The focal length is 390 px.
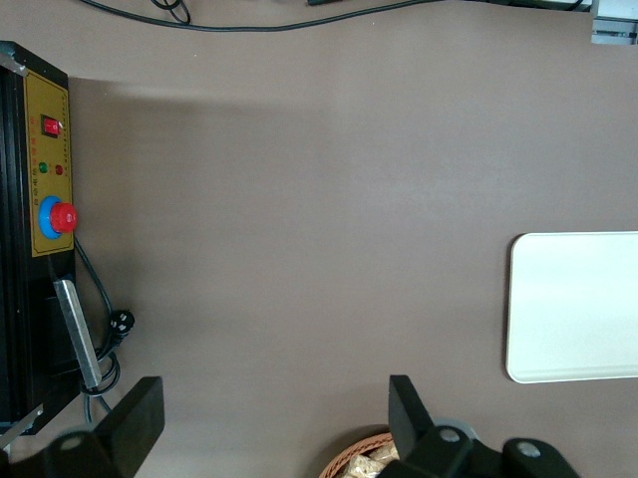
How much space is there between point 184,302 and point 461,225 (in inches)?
17.80

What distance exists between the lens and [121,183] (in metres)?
0.56

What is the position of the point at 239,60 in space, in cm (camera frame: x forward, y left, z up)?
(56.1, 12.0, 26.9)

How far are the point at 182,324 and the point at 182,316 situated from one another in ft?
0.04

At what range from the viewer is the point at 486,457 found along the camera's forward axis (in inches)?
3.79

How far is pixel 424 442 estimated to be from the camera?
93mm

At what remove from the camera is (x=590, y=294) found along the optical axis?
65.9 centimetres

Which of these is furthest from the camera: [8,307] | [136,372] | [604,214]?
[604,214]

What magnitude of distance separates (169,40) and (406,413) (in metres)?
0.60

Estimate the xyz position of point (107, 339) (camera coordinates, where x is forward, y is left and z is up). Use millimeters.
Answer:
(568, 317, -140)

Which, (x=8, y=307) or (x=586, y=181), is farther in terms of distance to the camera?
(x=586, y=181)

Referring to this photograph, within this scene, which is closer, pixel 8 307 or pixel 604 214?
pixel 8 307

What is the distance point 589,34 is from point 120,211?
0.78 meters

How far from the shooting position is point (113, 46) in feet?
1.77

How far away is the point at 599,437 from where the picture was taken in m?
0.70

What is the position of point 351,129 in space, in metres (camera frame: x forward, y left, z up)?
(0.587, -0.045, 0.174)

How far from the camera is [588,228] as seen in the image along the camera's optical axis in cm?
64.7

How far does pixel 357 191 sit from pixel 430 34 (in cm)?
26.4

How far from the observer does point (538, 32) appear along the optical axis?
1.995 feet

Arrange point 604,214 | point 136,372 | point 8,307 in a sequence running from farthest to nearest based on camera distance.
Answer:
point 604,214 → point 136,372 → point 8,307

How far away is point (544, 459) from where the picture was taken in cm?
8.8

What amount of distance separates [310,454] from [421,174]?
19.38 inches

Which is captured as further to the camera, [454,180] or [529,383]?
[529,383]
